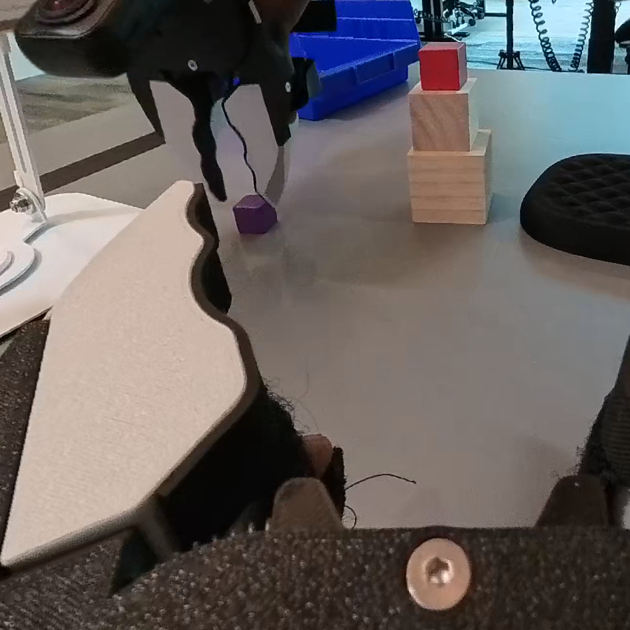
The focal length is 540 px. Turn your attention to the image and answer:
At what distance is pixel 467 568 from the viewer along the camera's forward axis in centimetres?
5.5

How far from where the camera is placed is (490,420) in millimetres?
221

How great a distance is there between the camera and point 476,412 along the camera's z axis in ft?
0.743

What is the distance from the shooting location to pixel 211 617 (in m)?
0.057

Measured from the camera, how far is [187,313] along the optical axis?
3.64 inches

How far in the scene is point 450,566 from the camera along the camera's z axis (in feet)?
0.186

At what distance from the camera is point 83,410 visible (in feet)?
0.272
